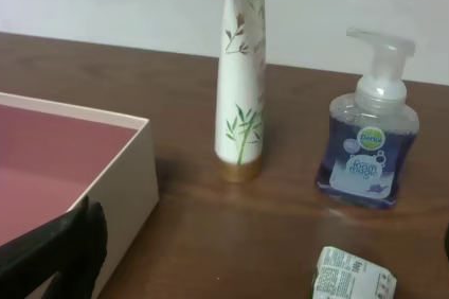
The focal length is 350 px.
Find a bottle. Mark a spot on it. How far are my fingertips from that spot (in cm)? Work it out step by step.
Where the fingertips would meet: pixel (274, 233), depth: about 9.5 cm
Bottle: pixel (374, 120), depth: about 29.0 cm
Forward = object depth - fingertip depth = 29.0 - 9.5 = 19.5 cm
Right of the fingertips: about 8.4 cm
Down from the fingertips: about -2.3 cm
Total distance = sqrt(forward^2 + right^2 + down^2) = sqrt(19.5^2 + 8.4^2 + (-2.3)^2) = 21.4 cm
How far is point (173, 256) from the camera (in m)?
0.273
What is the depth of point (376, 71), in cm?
28.2
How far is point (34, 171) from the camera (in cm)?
33.1
